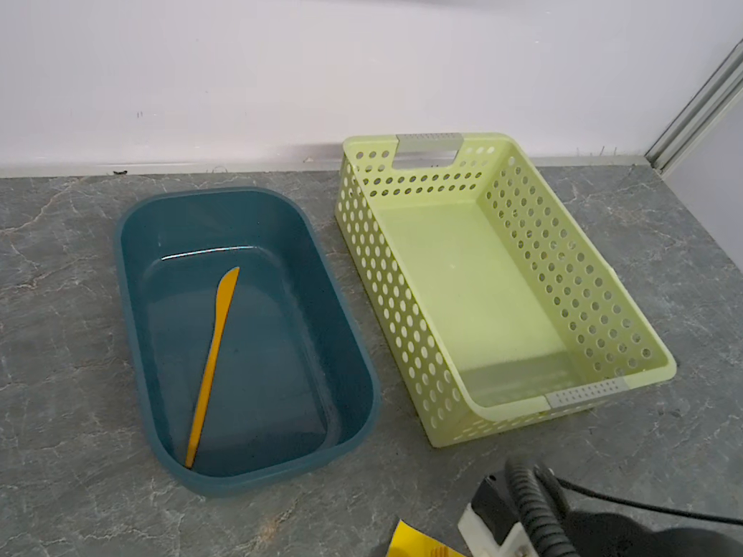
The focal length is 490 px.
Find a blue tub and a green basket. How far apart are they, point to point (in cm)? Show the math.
Blue tub: pixel (368, 389), depth ~ 36.0 cm
Green basket: pixel (576, 278), depth ~ 48.4 cm
Offset in the image plane ~ 23.9 cm
Depth offset = 48.4 - 36.0 = 12.4 cm
Straight-line distance = sqrt(offset in the image plane**2 + depth offset**2) = sqrt(23.9**2 + 12.4**2) = 26.9 cm
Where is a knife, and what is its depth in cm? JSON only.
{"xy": [211, 357], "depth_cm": 40.6}
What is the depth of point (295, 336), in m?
0.44
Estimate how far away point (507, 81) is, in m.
0.61
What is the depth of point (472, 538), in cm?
29.0
